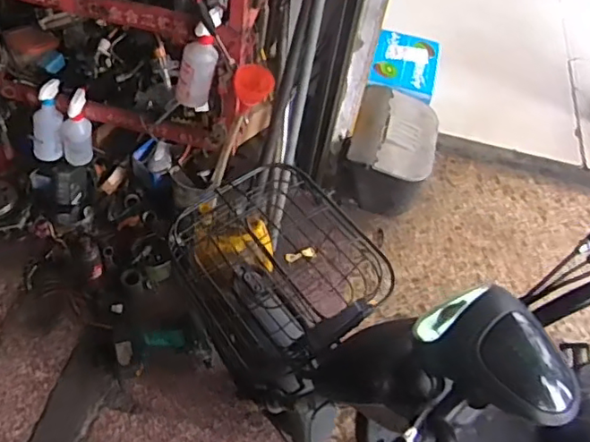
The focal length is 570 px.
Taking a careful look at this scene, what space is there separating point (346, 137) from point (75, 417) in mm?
1017

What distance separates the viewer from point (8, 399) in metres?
1.315

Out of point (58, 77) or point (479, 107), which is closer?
point (58, 77)

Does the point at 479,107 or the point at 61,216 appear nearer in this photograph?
the point at 61,216

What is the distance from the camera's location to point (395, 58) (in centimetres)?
185.7

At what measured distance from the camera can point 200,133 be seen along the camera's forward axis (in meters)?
1.356

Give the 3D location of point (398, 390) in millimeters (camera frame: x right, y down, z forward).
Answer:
(120, 198, 722)

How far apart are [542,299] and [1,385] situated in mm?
1206

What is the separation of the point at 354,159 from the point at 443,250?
1.228 ft

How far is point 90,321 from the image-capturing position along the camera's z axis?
1.440 m

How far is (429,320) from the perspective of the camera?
0.680 meters

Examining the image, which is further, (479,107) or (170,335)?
(479,107)

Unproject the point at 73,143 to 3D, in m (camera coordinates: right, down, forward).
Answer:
(-0.561, -0.198, 1.390)

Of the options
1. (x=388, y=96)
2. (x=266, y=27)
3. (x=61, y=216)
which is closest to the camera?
(x=266, y=27)

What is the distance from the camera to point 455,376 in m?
0.636

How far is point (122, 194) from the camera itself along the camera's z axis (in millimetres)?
1593

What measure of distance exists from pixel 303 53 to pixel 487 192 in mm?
844

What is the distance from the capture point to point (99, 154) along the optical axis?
156.9 centimetres

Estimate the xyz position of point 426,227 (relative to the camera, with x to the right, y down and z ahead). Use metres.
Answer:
(0.379, 0.011, 1.743)

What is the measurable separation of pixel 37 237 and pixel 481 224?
1.291m

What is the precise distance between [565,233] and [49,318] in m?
1.479

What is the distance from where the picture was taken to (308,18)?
1285 mm

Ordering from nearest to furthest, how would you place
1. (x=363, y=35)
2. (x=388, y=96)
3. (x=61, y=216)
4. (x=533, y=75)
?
(x=363, y=35)
(x=61, y=216)
(x=388, y=96)
(x=533, y=75)
